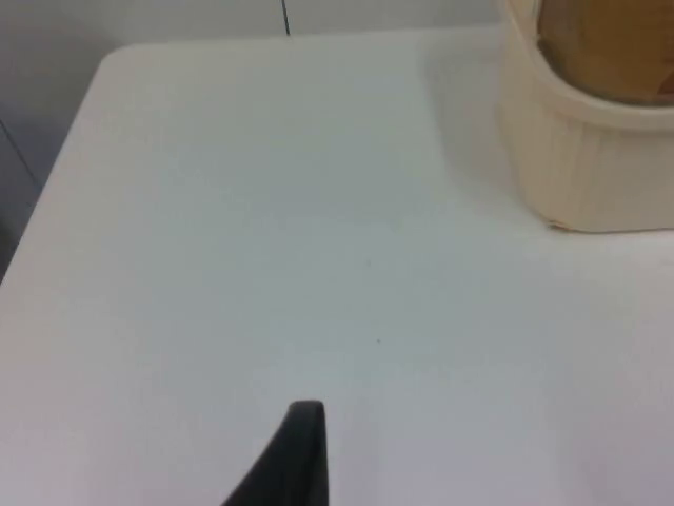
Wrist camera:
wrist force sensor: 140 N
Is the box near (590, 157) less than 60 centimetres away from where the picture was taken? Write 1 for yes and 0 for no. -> 1
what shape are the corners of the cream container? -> The container's corners are rounded.
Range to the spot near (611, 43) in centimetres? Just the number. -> 44.4
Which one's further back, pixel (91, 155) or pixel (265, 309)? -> pixel (91, 155)
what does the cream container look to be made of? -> Probably plastic
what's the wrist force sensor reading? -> The wrist force sensor reads 140 N.
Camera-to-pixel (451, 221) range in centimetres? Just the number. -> 53.7
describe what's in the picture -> A mostly empty white tabletop with part of a cream, open-topped container at the upper right and a dark gripper tip at the bottom edge.
